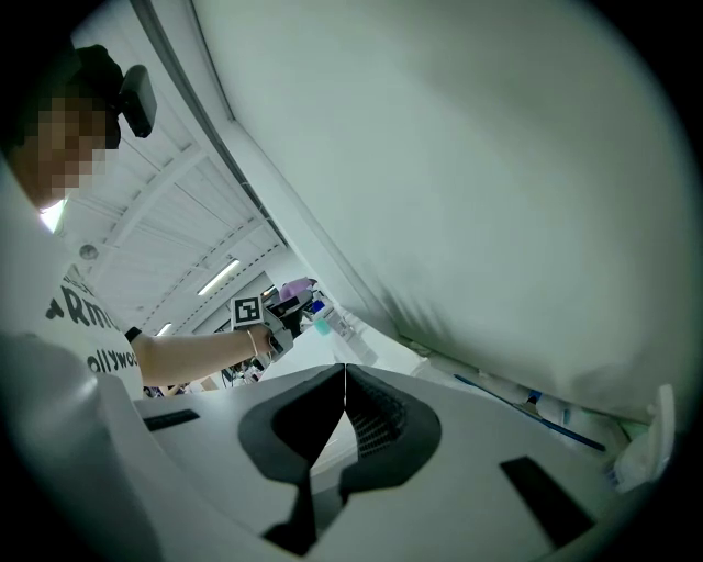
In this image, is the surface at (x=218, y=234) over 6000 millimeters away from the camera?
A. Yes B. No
B
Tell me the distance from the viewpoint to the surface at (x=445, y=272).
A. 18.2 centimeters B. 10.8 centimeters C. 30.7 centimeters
C
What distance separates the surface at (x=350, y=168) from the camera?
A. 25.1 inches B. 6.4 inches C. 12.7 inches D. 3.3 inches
C
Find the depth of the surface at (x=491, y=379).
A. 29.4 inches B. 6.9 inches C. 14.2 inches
C
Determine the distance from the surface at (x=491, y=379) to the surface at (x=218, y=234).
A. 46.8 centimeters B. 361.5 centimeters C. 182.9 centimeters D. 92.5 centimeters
B
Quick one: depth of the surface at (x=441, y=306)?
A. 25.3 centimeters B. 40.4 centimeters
B
